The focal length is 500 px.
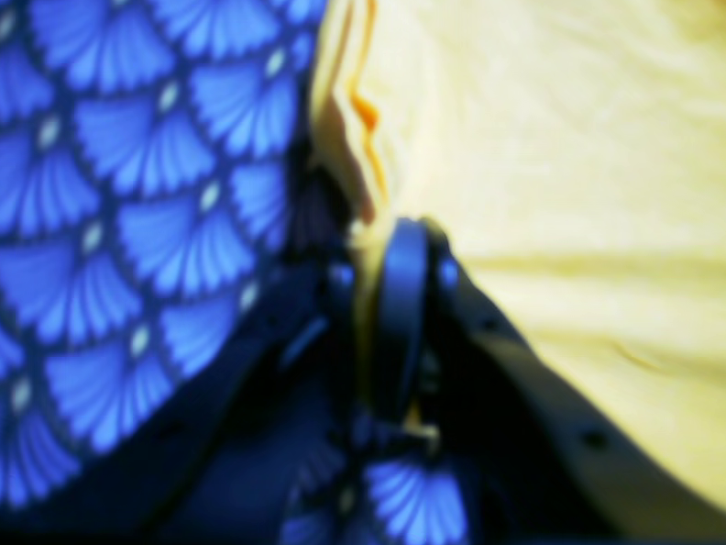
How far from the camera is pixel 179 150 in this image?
127mm

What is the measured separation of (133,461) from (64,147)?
94 millimetres

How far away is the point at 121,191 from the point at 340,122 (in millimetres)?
56

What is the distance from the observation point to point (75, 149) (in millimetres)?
123

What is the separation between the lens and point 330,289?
0.096 m

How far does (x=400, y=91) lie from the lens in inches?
5.04

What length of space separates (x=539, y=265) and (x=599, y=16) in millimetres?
73

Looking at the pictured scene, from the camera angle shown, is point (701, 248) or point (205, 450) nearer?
point (205, 450)

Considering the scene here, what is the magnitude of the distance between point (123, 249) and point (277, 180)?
0.041m

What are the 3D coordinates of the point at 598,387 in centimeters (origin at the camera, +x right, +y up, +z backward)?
(6.2, -3.0, -12.7)

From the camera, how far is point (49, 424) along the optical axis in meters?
0.116

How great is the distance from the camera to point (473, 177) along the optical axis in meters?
0.130

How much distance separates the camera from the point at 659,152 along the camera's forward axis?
138 mm

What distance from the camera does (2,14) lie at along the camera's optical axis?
0.399 feet

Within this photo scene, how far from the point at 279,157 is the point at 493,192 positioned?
0.186ft

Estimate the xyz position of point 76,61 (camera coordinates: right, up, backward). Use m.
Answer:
(-0.070, 0.051, -0.124)

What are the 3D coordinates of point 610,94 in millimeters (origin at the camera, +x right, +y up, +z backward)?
(70, 50, -138)

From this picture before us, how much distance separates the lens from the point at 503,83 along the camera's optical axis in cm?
13.5

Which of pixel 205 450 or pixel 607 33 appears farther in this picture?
pixel 607 33

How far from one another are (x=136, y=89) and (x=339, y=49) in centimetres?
5.2

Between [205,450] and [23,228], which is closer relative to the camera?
[205,450]
